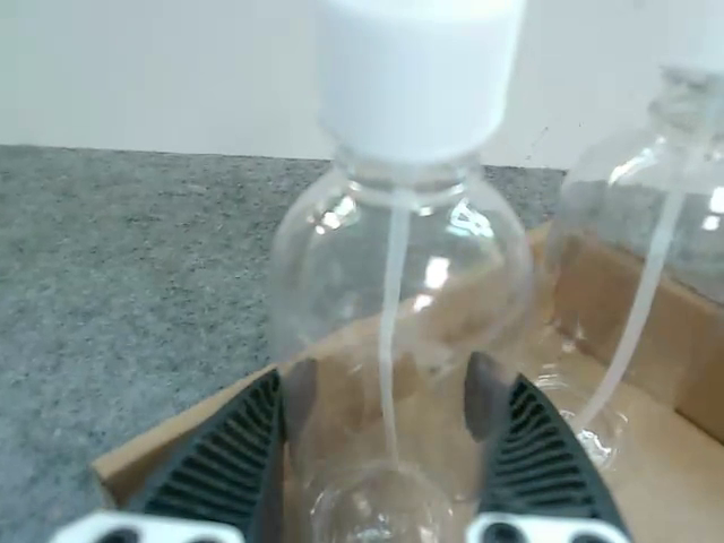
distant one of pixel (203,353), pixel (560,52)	pixel (560,52)
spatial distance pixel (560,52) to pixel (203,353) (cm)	22.0
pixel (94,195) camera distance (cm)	25.9
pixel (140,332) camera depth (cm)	18.9
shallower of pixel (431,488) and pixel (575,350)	pixel (431,488)
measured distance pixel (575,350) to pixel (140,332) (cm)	16.2
